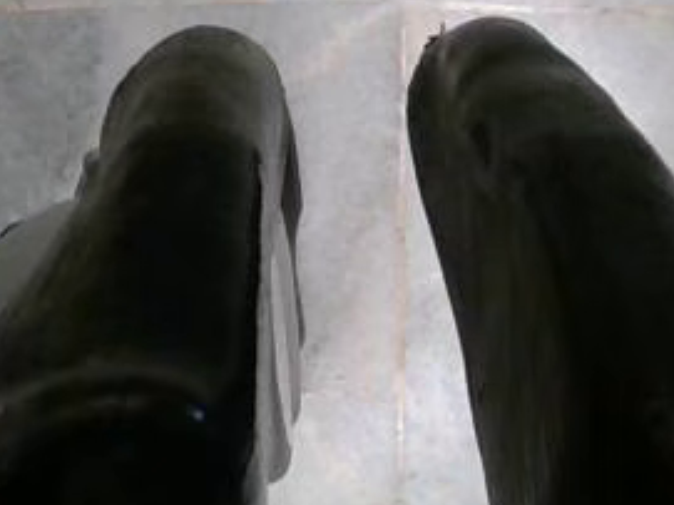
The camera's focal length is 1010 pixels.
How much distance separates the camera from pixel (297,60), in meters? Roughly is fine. 0.60 m
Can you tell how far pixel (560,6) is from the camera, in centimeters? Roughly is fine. 60 cm
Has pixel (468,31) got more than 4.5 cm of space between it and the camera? yes
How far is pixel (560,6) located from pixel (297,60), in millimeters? 165 mm
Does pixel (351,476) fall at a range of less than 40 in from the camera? yes
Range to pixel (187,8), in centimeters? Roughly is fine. 59 cm
